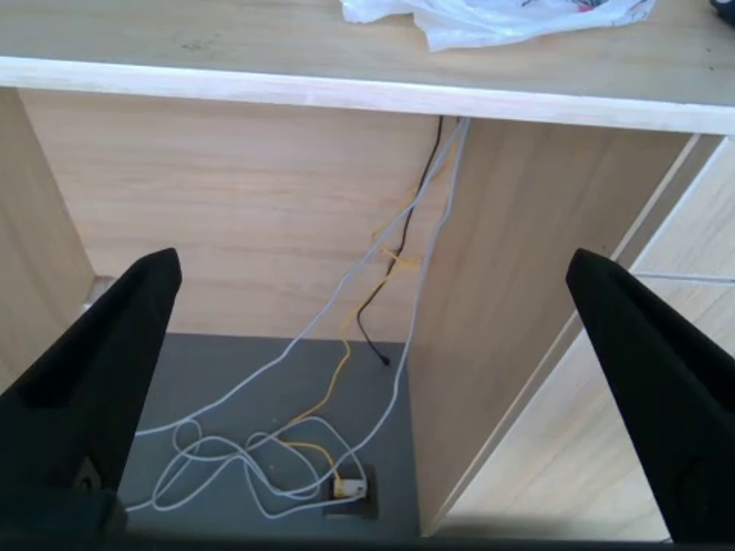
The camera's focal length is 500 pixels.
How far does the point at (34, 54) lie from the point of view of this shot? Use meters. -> 0.230 m
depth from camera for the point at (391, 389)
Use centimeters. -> 124.7 cm
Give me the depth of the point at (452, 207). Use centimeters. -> 93.5 cm
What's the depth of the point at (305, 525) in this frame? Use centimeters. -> 104.1 cm
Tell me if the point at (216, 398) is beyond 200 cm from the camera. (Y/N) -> N
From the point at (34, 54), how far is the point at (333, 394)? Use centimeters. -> 107.7 cm
